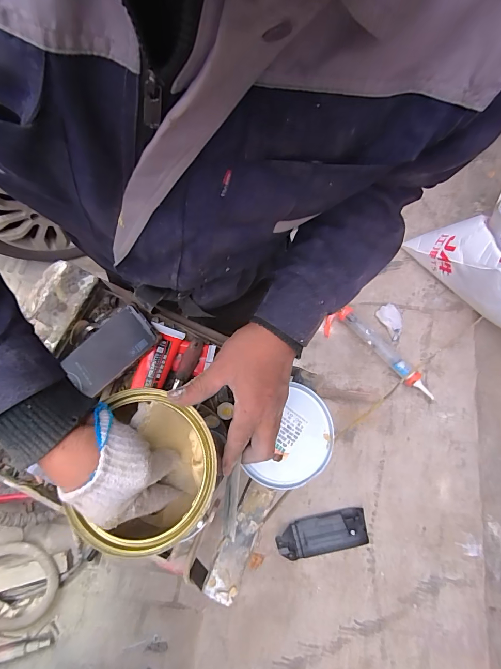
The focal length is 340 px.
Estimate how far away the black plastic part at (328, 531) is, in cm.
118.2
